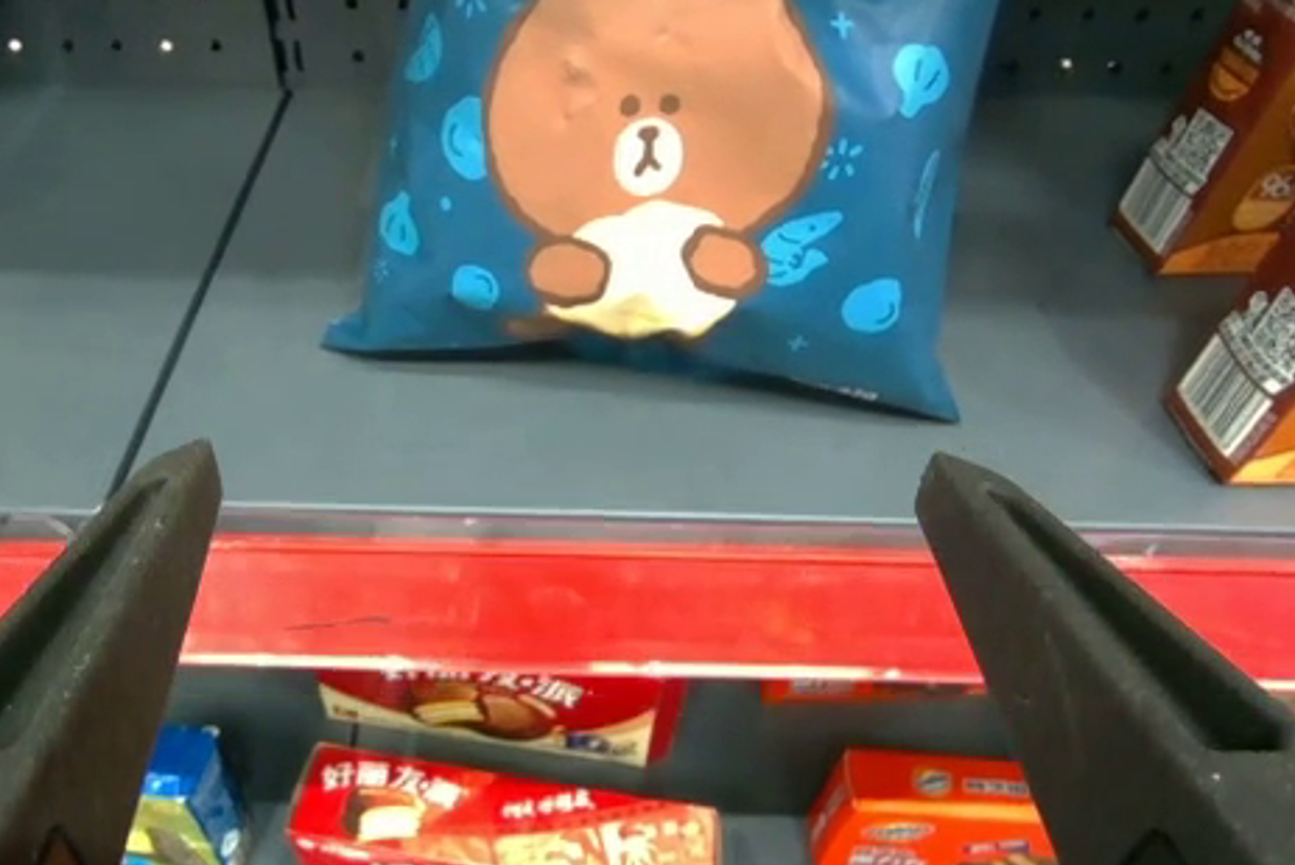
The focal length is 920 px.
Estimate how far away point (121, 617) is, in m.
0.090
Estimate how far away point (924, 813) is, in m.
0.590
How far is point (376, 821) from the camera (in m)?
0.549
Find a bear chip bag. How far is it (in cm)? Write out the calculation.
Position in the image: (669, 169)
Opposite edges: (385, 154), (952, 208)
Apparent size = sqrt((952 - 385)^2 + (208 - 154)^2) = 570 px
True size: about 16.6 cm
Distance from the camera = focal length * true size / apparent size = 920 * 16.6 / 570 = 26.8 cm
